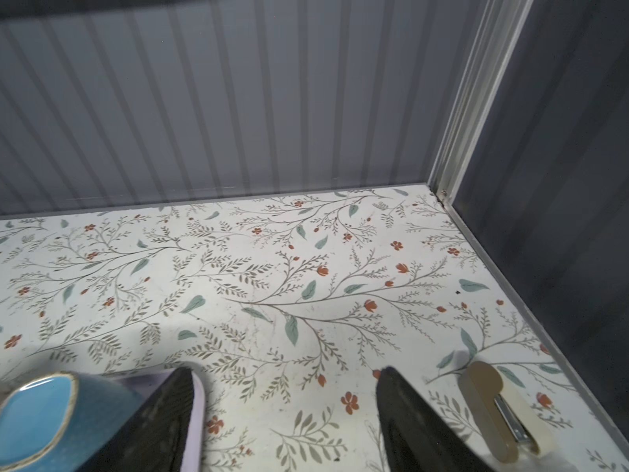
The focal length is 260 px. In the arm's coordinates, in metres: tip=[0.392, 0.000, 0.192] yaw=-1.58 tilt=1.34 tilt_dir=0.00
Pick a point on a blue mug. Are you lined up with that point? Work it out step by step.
Blue mug: pixel (40, 412)
Where the gripper would land if lowered straight down: below the image
Gap right in the image ~ -0.156 m
Gap up in the image ~ 0.020 m
Image right, in the arm's axes = (cos(yaw), sin(yaw)) = (cos(-1.58), sin(-1.58)) = (-0.009, -1.000)
Image up, in the arm's axes = (-sin(yaw), cos(yaw)) = (1.000, -0.009)
Move = gap right * image right + gap up * image up = -0.156 * (-0.009, -1.000) + 0.020 * (1.000, -0.009) = (0.021, 0.156) m
Goal = tip + move = (0.392, 0.000) + (0.021, 0.156) = (0.413, 0.156) m
Distance to move = sqrt(0.021**2 + 0.156**2) = 0.157 m
Lined up (within 0.02 m)? 0.157 >= 0.02, so no
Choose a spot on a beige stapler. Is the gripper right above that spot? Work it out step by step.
Beige stapler: pixel (494, 412)
Where the gripper would land if lowered straight down: below the image
Gap right in the image ~ 0.166 m
Gap up in the image ~ 0.035 m
Image right, in the arm's axes = (cos(yaw), sin(yaw)) = (cos(-1.58), sin(-1.58)) = (-0.009, -1.000)
Image up, in the arm's axes = (-sin(yaw), cos(yaw)) = (1.000, -0.009)
Move = gap right * image right + gap up * image up = 0.166 * (-0.009, -1.000) + 0.035 * (1.000, -0.009) = (0.034, -0.166) m
Goal = tip + move = (0.392, 0.000) + (0.034, -0.166) = (0.426, -0.166) m
Distance to move = sqrt(0.034**2 + (-0.166)**2) = 0.169 m
Lined up (within 0.02 m)? 0.169 >= 0.02, so no
